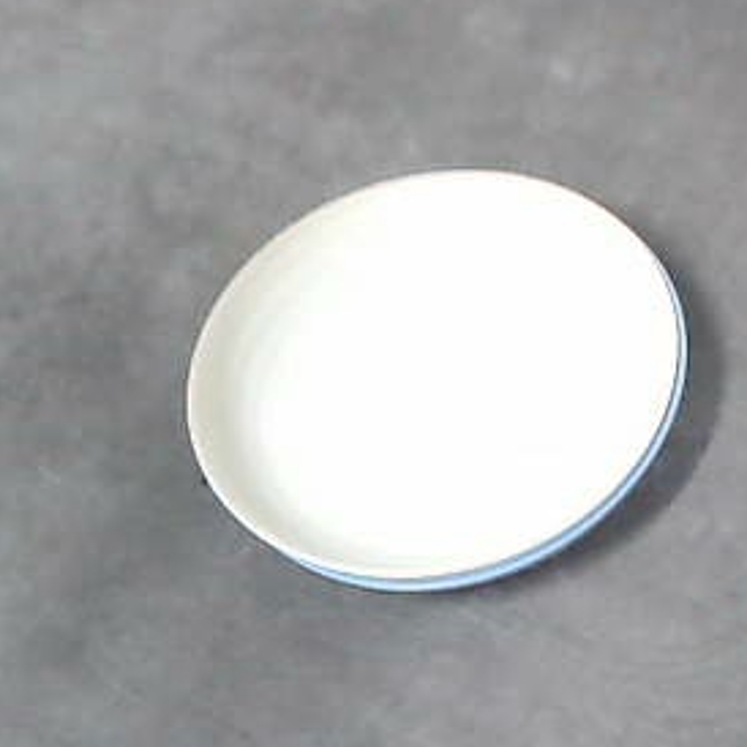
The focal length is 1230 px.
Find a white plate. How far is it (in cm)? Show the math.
Location: (432, 377)
Edges: (271, 546), (606, 211)
Apparent size = sqrt((606 - 271)^2 + (546 - 211)^2) = 474 px
True size ≈ 19.9 cm
Depth = focal length * true size / apparent size = 1230 * 19.9 / 474 = 51.6 cm
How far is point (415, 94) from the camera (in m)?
0.63
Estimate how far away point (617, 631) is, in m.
0.46
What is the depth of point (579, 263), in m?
0.52
